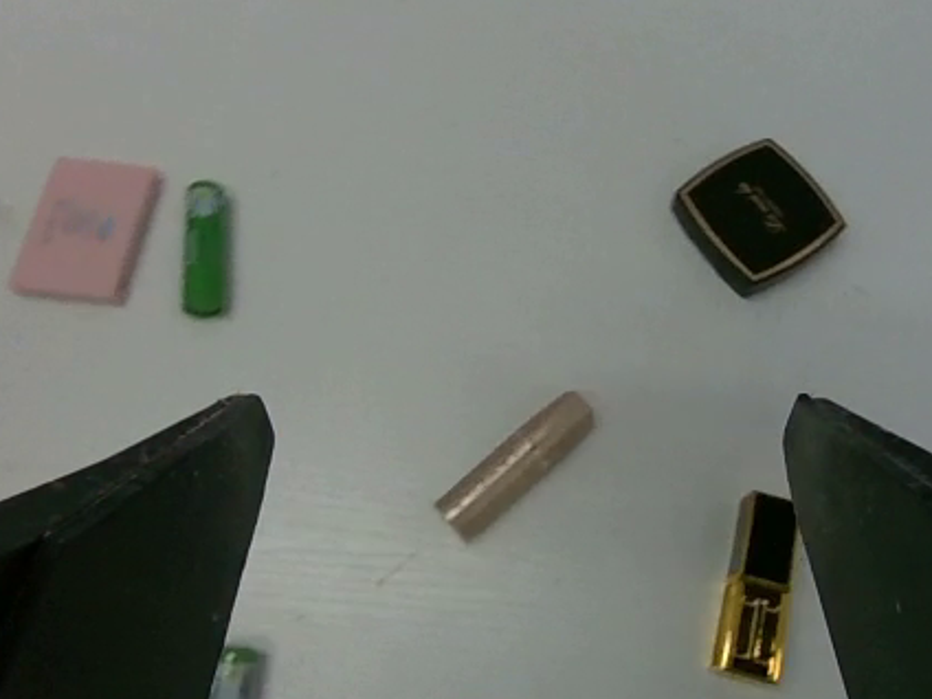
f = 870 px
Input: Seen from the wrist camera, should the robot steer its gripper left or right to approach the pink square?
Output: left
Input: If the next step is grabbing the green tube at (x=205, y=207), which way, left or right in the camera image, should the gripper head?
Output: left
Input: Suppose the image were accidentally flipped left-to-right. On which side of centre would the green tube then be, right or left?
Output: right
